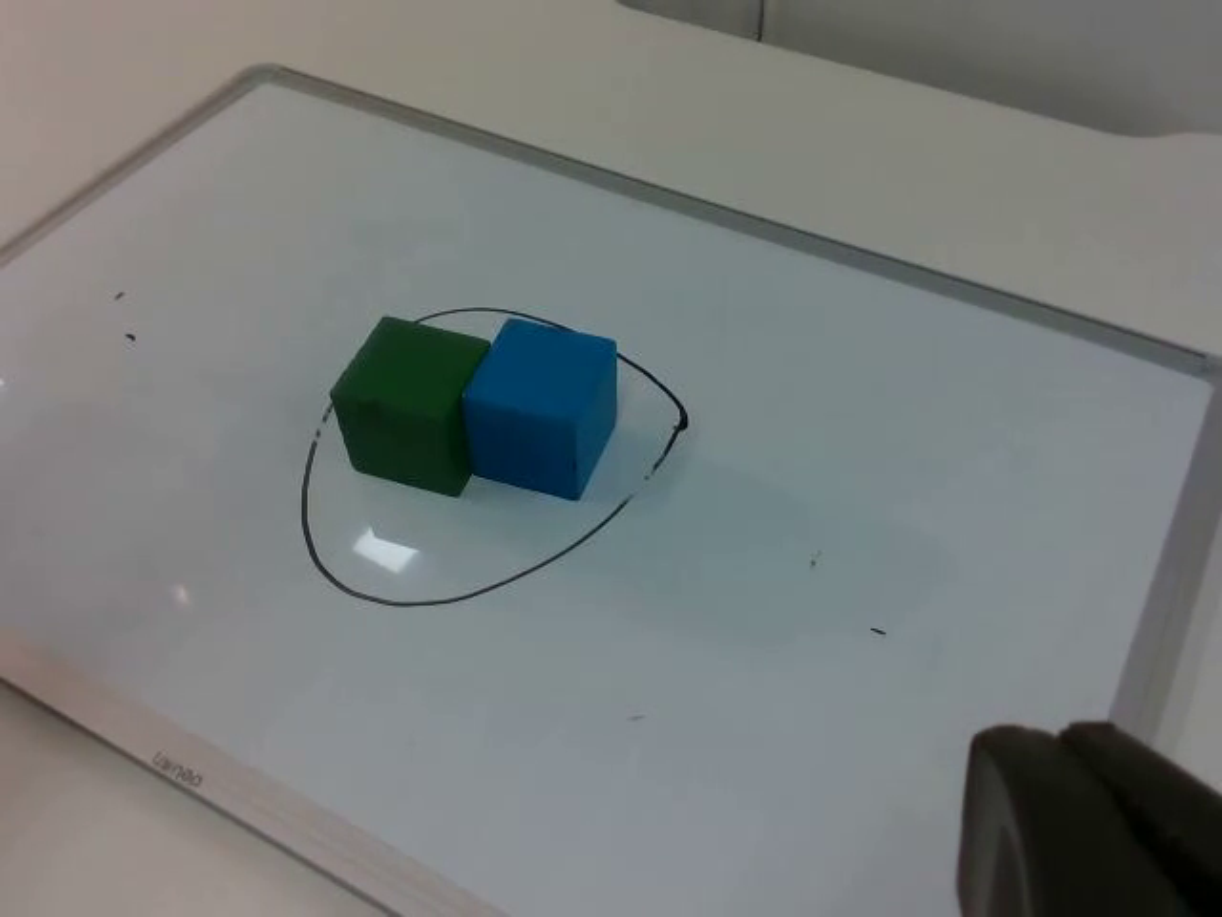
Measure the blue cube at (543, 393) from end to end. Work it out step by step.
True size ≈ 6.8 cm
Edges: (521, 487), (558, 329)
Apparent size = √((558 − 521)² + (487 − 329)²) = 162 px
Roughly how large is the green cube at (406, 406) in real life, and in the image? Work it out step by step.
True size ≈ 6.6 cm
Edges: (390, 479), (425, 326)
Apparent size = √((425 − 390)² + (479 − 326)²) = 157 px
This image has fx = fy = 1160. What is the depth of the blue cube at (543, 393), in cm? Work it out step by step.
Distance from the camera = focal length × true size ÷ apparent size = 1160 × 6.8 ÷ 162 = 48.7 cm
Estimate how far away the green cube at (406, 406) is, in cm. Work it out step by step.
Distance from the camera = focal length × true size ÷ apparent size = 1160 × 6.6 ÷ 157 = 48.8 cm
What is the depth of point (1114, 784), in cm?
10.3
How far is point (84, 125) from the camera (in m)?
0.69
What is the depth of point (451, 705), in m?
0.43
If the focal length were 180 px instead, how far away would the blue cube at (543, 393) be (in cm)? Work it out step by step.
Distance from the camera = focal length × true size ÷ apparent size = 180 × 6.8 ÷ 162 = 7.6 cm
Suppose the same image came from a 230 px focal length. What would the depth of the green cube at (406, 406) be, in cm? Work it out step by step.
Distance from the camera = focal length × true size ÷ apparent size = 230 × 6.6 ÷ 157 = 9.7 cm
